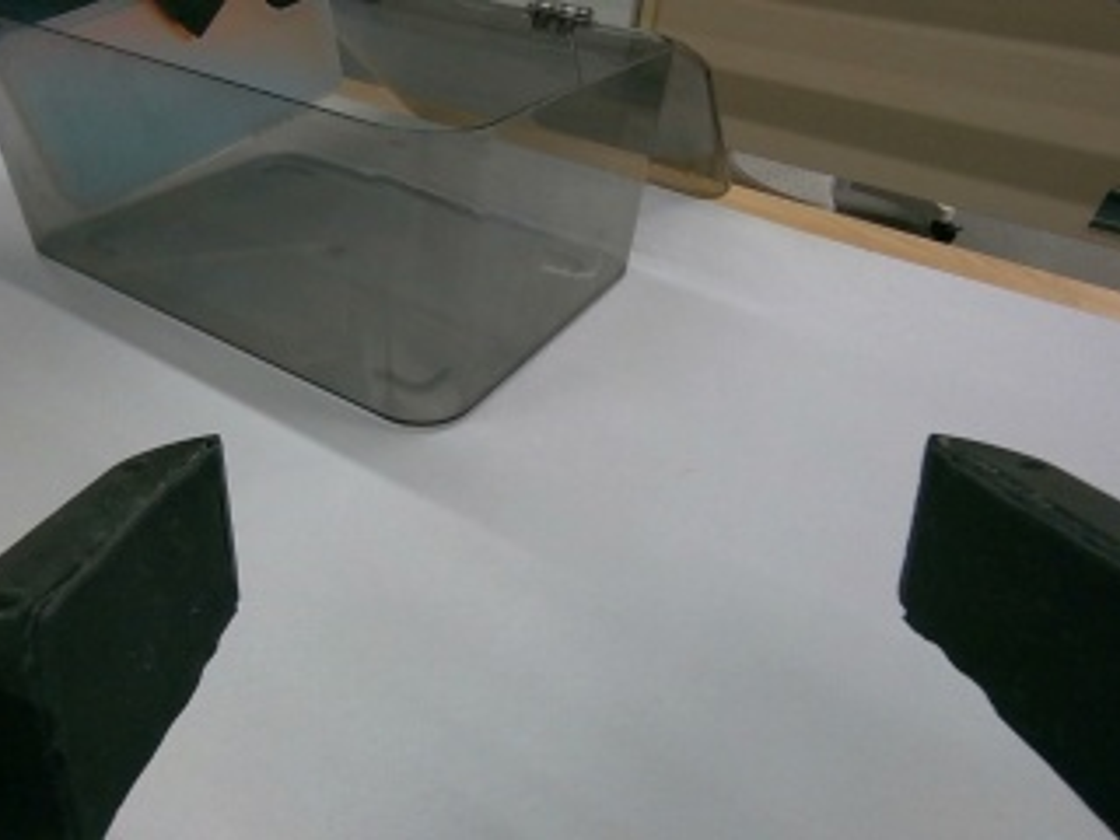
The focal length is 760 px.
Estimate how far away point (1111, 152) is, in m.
1.122
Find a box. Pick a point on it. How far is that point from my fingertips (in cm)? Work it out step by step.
Where the fingertips would meet: pixel (562, 463), depth: about 11.2 cm
Box: pixel (341, 225), depth: about 21.9 cm
Forward = object depth - fingertip depth = 21.9 - 11.2 = 10.7 cm
Right of the fingertips: about -5.5 cm
Down from the fingertips: about -6.2 cm
Distance = sqrt(forward^2 + right^2 + down^2) = sqrt(10.7^2 + (-5.5)^2 + (-6.2)^2) = 13.5 cm
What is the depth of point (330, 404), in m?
0.261
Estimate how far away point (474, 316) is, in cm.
23.8
